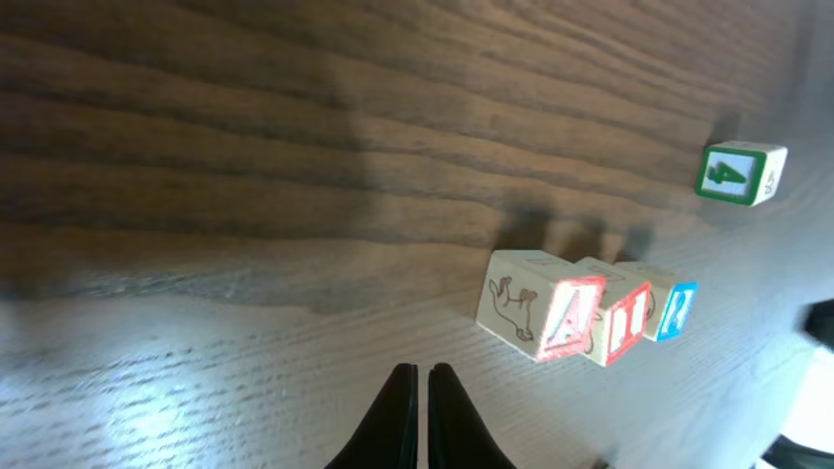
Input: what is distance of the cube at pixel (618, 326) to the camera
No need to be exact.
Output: 17 cm
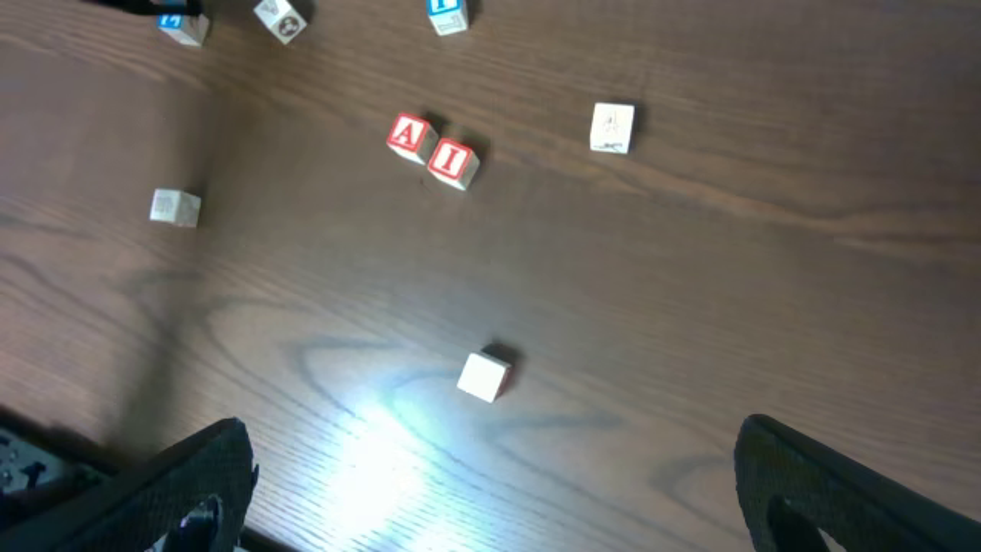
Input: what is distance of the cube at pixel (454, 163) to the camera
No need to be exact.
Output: 41 cm
